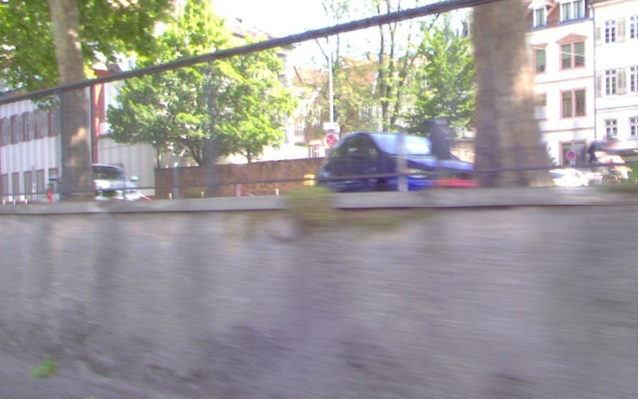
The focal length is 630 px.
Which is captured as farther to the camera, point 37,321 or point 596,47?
point 37,321

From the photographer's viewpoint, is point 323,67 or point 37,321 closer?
point 323,67

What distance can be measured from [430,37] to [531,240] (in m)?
1.28

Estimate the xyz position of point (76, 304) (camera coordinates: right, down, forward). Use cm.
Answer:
(-196, 84, 557)

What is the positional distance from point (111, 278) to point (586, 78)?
43.5 meters

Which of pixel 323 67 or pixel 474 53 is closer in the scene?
pixel 474 53

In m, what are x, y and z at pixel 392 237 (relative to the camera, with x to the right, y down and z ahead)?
(0.41, 0.21, 3.47)

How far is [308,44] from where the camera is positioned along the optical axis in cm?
406

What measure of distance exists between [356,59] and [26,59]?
24754mm

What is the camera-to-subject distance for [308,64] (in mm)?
4003

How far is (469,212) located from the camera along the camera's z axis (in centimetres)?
312

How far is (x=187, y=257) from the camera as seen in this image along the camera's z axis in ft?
15.0

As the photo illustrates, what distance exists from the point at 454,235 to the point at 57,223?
3.88m

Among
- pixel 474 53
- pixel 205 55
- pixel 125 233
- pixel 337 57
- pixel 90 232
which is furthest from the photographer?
pixel 90 232

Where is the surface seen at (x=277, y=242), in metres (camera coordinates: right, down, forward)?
(-0.24, 0.26, 4.04)

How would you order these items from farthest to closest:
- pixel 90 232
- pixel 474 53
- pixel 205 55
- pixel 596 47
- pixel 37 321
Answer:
pixel 37 321, pixel 90 232, pixel 205 55, pixel 474 53, pixel 596 47

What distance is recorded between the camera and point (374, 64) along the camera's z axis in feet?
12.1

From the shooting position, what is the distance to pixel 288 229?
13.0 ft

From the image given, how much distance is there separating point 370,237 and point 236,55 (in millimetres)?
1690

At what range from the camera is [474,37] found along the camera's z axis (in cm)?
324

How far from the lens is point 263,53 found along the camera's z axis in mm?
4272

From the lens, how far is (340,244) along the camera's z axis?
3688mm

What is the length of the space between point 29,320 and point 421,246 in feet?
13.7
